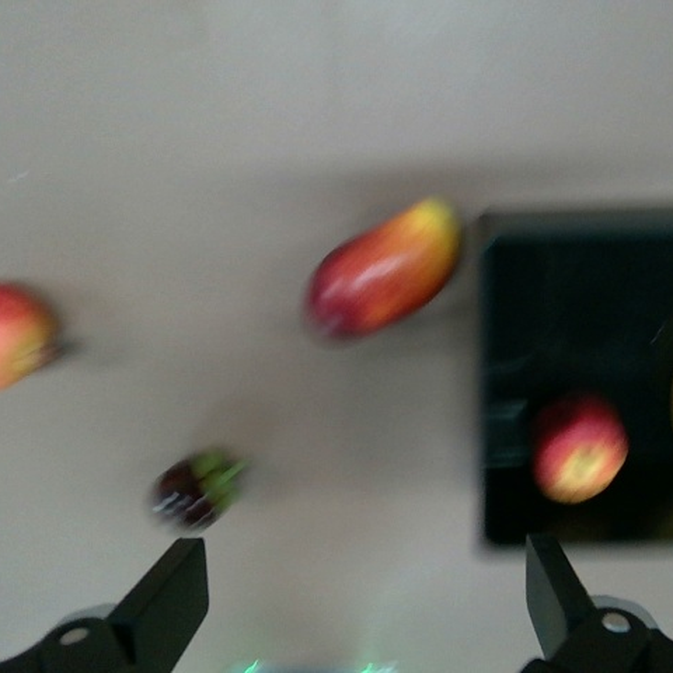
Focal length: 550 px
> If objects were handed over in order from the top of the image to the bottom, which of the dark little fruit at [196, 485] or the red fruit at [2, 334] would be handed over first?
the red fruit
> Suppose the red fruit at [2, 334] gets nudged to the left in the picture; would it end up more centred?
no
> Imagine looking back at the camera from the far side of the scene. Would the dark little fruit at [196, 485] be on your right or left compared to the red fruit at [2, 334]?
left
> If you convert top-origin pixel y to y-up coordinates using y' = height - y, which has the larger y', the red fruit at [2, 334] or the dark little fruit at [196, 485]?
the red fruit
